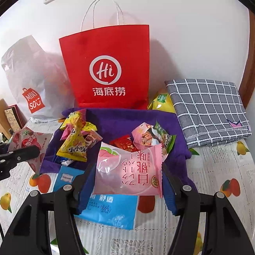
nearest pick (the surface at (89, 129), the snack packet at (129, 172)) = the snack packet at (129, 172)
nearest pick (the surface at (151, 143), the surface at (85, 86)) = the surface at (151, 143)
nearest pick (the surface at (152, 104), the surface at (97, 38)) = the surface at (97, 38)
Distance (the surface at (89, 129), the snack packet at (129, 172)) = 24.4 centimeters
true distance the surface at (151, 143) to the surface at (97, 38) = 26.7 centimeters
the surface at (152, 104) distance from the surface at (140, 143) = 16.4 centimeters
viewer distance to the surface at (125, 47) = 23.5 centimeters
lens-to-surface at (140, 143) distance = 24.7 centimeters
